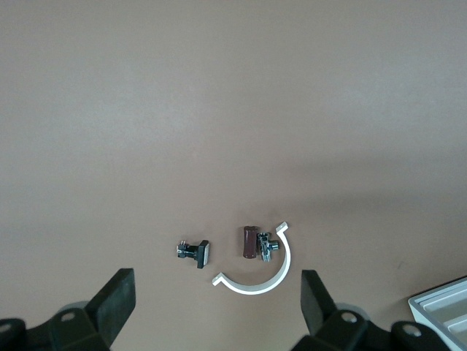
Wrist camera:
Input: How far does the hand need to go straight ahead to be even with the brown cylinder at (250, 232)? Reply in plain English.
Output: Moving straight along its axis, the tool tip reaches the level of the brown cylinder at (250, 232) after 39.9 cm.
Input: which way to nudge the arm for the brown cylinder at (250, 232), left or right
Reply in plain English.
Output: Relative to the gripper, the brown cylinder at (250, 232) is on the right.
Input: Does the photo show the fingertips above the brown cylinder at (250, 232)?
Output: No.
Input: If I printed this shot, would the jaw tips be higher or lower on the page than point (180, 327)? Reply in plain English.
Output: The jaw tips are higher in the shot.
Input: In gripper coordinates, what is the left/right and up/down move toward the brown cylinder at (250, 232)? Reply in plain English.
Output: To line the gripper up with the brown cylinder at (250, 232) in its own frame, it should move 3.9 cm to the right and 8.0 cm down.
